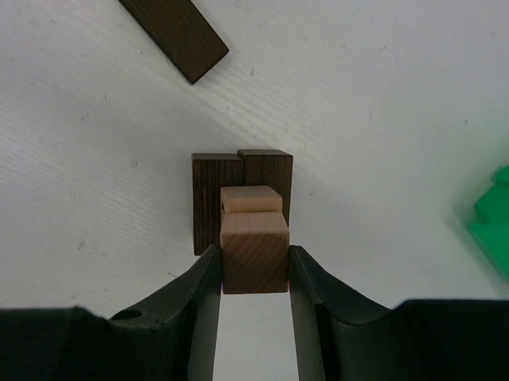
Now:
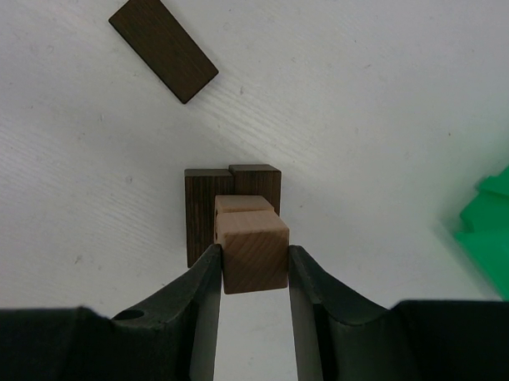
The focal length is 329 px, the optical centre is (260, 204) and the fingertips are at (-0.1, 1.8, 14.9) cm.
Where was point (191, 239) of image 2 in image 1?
[198, 225]
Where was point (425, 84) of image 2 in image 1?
[442, 68]
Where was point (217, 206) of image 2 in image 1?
[222, 198]
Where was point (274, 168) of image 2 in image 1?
[285, 153]
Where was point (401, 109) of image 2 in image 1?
[416, 94]
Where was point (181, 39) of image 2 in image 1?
[190, 15]
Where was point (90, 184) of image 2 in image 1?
[94, 167]
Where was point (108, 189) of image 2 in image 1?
[113, 173]
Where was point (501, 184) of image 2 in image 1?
out of view
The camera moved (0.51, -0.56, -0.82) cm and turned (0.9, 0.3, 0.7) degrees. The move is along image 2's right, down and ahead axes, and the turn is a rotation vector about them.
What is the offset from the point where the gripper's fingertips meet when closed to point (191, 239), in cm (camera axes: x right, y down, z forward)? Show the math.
Same point in image 1: (198, 225)
Lens distortion: small
Without the rotation = (198, 225) rotated by (-0.9, -0.3, -0.7) degrees = (196, 231)
Parallax in y = 231 - 239 = -8 px, too small to triangulate
Depth by eye ≈ 20.3 cm
Right of the camera = (x - centre x) × depth / focal length = (191 - 260) × 20.3 / 329 = -4.3 cm
Down from the camera = (y - centre y) × depth / focal length = (239 - 204) × 20.3 / 329 = 2.2 cm
Offset = (right, down, depth) - fingertips = (-4.3, 2.2, 20.3) - (-0.1, 1.8, 14.9) = (-4.2, 0.4, 5.4) cm
Would the fingertips close on that exact spot? no
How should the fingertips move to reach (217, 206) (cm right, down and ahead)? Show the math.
Same point in image 1: (222, 198)
Lens distortion: small
Without the rotation = (222, 198) rotated by (-0.9, -0.3, -0.7) degrees = (220, 204)
Parallax in x = 220 - 217 = 3 px, too small to triangulate
Depth by eye ≈ 18.6 cm
Right of the camera = (x - centre x) × depth / focal length = (217 - 260) × 18.6 / 329 = -2.4 cm
Down from the camera = (y - centre y) × depth / focal length = (206 - 204) × 18.6 / 329 = 0.1 cm
Offset = (right, down, depth) - fingertips = (-2.4, 0.1, 18.6) - (-0.1, 1.8, 14.9) = (-2.3, -1.7, 3.7) cm
Would the fingertips close on that exact spot? no
